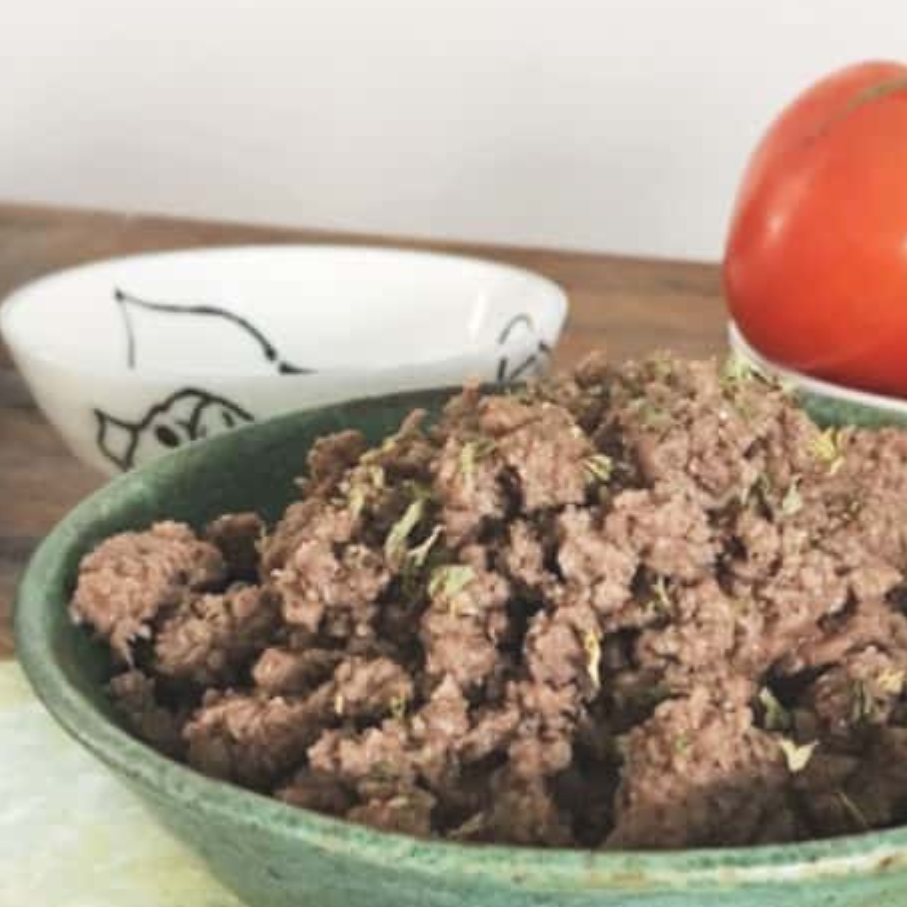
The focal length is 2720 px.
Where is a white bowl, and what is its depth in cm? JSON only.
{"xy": [263, 337], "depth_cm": 62.0}
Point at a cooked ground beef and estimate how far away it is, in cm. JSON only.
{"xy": [593, 627], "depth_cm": 41.6}
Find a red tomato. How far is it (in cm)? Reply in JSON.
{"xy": [883, 241], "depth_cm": 54.5}
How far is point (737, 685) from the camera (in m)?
0.412
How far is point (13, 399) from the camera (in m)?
0.635
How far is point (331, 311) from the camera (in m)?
0.630
